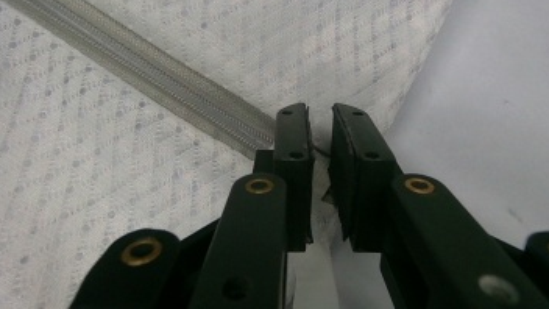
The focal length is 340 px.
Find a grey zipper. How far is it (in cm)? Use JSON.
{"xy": [181, 89], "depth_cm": 10.9}
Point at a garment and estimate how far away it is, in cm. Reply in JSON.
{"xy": [298, 16], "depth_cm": 13.4}
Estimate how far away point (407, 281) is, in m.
0.063
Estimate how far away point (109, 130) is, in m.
0.122
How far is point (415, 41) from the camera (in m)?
0.126
